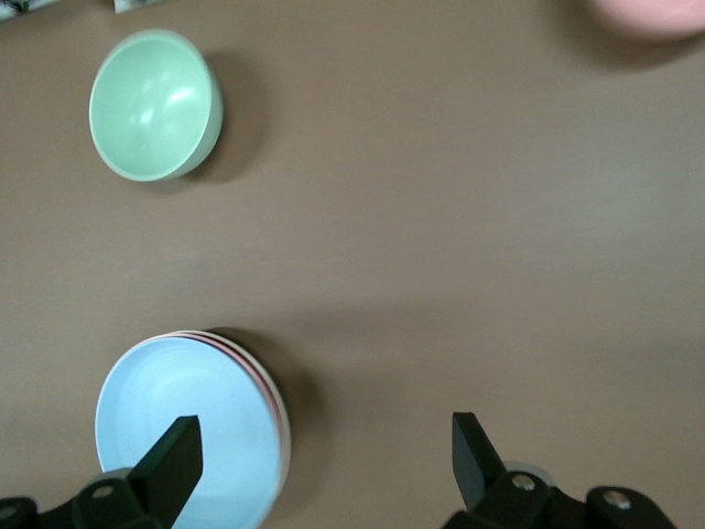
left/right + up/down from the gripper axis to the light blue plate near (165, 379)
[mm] 166 millimeters left and 75 millimeters down.
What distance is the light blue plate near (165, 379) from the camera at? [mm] 401 millimeters.
